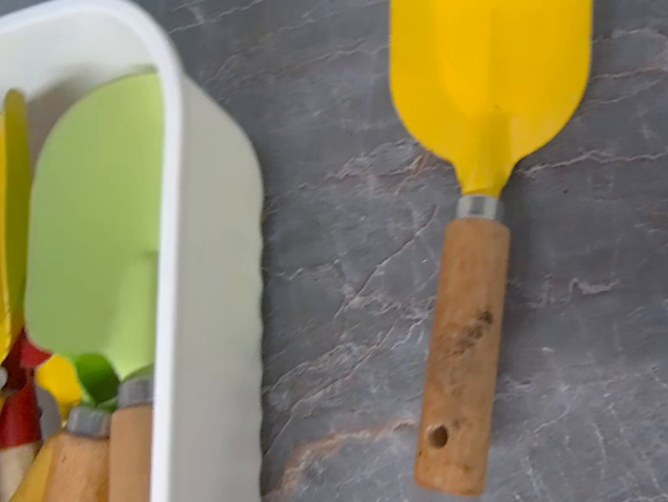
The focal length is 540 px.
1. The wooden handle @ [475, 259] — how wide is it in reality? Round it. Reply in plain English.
To grasp the wooden handle @ [475, 259], the gripper must open about 2 centimeters.
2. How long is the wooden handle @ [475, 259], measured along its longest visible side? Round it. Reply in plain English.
The estimate for the length of the wooden handle @ [475, 259] is 8 centimeters.
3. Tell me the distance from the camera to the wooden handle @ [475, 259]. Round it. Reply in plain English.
The range from the camera to the wooden handle @ [475, 259] is 17 centimeters.
